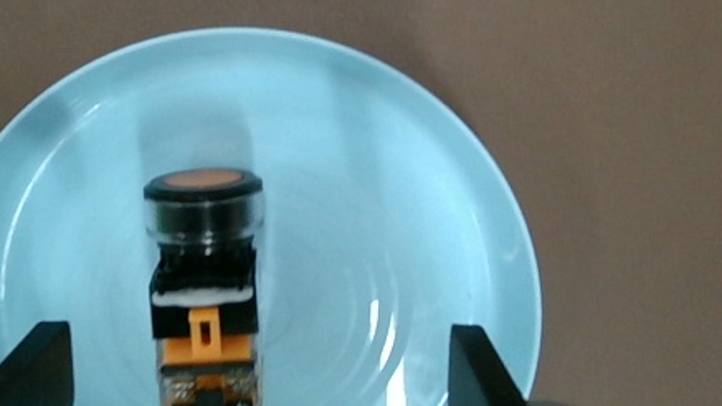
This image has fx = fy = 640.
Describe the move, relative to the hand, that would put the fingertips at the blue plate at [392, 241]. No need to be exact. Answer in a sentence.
For the tool tip to get to the blue plate, move it 4 cm right, 2 cm up and 5 cm forward.

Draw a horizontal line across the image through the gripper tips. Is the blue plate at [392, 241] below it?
No.

